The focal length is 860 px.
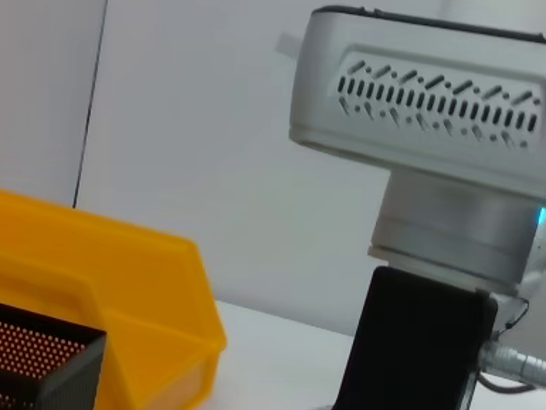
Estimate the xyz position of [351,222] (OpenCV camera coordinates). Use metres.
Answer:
(0.077, 0.017, 0.851)

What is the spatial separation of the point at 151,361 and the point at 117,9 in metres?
0.44

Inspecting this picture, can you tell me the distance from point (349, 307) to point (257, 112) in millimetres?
214

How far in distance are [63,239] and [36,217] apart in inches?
0.98

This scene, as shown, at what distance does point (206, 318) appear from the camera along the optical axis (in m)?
0.56

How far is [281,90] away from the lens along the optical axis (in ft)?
2.78

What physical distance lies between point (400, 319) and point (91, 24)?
0.65 m

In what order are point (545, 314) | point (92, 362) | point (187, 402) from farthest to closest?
1. point (545, 314)
2. point (187, 402)
3. point (92, 362)

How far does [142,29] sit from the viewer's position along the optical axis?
868 millimetres

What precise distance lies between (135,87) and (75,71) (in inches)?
2.46

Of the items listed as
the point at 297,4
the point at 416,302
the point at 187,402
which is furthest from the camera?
the point at 297,4

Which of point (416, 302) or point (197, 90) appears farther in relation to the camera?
point (197, 90)

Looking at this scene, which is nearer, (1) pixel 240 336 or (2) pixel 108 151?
(1) pixel 240 336

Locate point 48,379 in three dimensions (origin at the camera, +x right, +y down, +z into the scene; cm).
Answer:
(-8.7, 6.8, 33.2)

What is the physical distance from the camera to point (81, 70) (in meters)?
0.86

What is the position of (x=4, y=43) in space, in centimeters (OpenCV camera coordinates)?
(-22.5, -13.6, 72.1)

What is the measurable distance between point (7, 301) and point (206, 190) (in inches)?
17.20

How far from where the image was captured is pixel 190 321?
1.831 ft

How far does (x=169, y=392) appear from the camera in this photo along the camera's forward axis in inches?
19.08

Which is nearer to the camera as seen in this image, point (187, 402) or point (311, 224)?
point (187, 402)

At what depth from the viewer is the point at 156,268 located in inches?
22.03

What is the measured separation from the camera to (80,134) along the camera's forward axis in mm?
886

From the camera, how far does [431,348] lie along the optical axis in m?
0.28
